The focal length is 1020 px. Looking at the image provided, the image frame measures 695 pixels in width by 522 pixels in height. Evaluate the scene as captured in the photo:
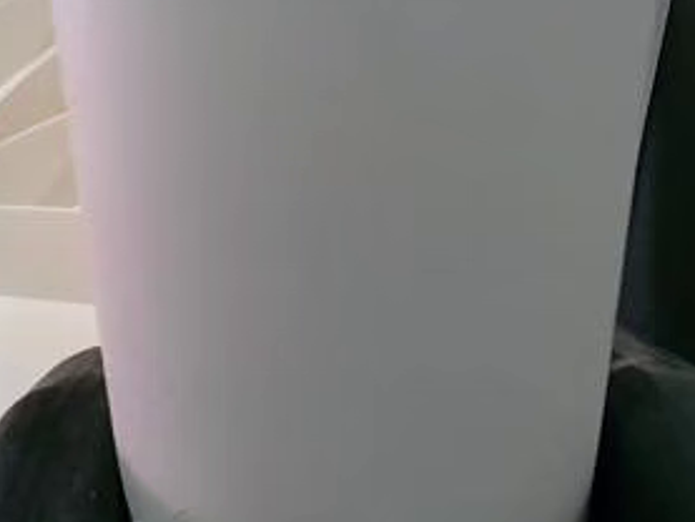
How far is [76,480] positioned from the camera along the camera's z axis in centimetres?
6.4

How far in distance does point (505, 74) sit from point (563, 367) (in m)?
0.018

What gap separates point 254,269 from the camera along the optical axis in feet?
0.189

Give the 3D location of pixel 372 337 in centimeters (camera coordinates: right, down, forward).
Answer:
(0.1, 0.4, 5.8)

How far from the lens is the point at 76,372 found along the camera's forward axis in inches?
2.89

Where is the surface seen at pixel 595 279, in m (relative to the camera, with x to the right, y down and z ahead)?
(0.015, 0.001, 0.062)

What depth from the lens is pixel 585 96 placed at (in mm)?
59

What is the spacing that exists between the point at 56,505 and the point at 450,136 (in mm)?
33

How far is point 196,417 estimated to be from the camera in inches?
2.41

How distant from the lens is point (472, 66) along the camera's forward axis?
56mm

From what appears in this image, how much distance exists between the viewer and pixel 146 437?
6.4cm

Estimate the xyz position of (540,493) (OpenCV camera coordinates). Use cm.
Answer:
(1.2, 1.4, 6.4)

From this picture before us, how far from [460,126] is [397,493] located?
22 millimetres

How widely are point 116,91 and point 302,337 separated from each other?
0.058 ft

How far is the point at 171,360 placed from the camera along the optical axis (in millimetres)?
60

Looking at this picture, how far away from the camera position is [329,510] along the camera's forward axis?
0.201ft

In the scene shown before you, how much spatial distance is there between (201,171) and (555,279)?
0.021m
